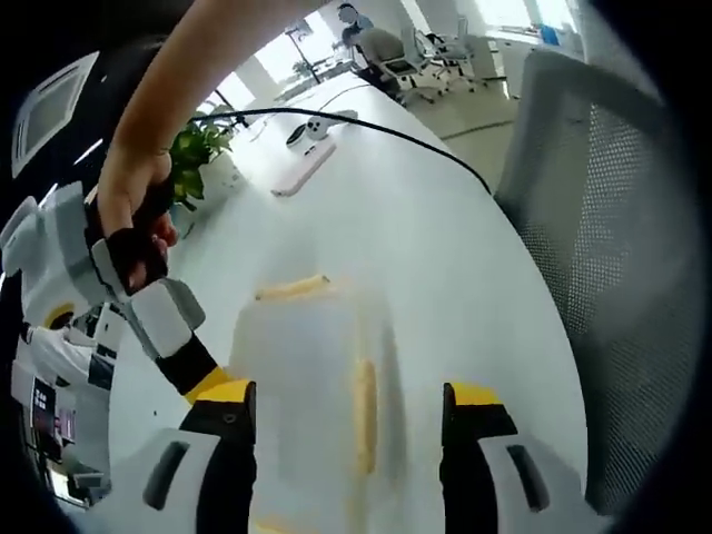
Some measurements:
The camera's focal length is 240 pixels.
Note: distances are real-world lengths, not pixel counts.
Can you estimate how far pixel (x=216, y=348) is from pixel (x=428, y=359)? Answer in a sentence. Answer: The direct distance between pixel (x=428, y=359) and pixel (x=216, y=348) works out to 27.7 centimeters.
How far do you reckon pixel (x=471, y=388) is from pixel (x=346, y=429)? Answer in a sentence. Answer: From pixel (x=471, y=388) to pixel (x=346, y=429) it is 11.9 centimeters.
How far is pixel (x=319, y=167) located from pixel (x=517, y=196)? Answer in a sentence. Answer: Going straight from pixel (x=319, y=167) to pixel (x=517, y=196) covers 34.4 centimeters.
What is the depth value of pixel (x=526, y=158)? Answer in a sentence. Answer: In camera coordinates, pixel (x=526, y=158) has a depth of 16.1 centimeters.
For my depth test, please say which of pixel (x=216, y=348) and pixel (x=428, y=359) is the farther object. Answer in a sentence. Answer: Out of pixel (x=216, y=348) and pixel (x=428, y=359), the one further from the camera is pixel (x=216, y=348).
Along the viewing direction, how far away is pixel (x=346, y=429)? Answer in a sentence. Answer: Pixel (x=346, y=429) has a depth from the camera of 16.4 centimeters.
